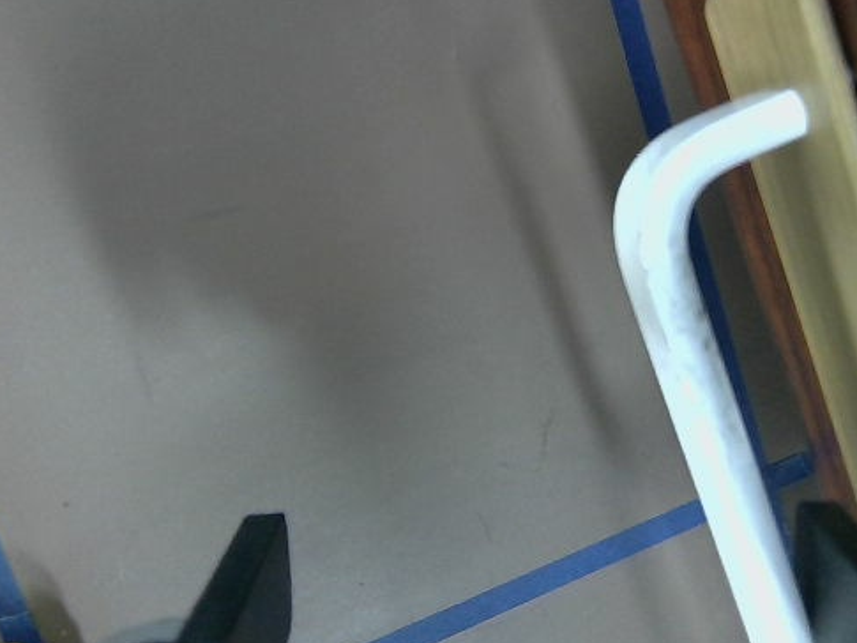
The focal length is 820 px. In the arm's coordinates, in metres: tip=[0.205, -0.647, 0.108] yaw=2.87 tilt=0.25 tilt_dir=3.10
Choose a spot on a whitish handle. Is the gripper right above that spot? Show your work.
Whitish handle: pixel (695, 389)
Where the gripper would land: (428, 390)
Error right in the image ≈ 0.013 m
Error up in the image ≈ 0.036 m
Image right, in the arm's axes = (cos(yaw), sin(yaw)) = (cos(2.87), sin(2.87)) = (-0.963, 0.268)
Image up, in the arm's axes = (-sin(yaw), cos(yaw)) = (-0.268, -0.963)
Move = error right × image right + error up × image up = 0.013 × (-0.963, 0.268) + 0.036 × (-0.268, -0.963) = (-0.022, -0.031) m
New position = tip + move = (0.205, -0.647) + (-0.022, -0.031) = (0.183, -0.678) m
Distance to move = √((-0.022)² + (-0.031)²) = 0.038 m
Lined up (within 0.02 m)? 0.038 ≥ 0.02, so no
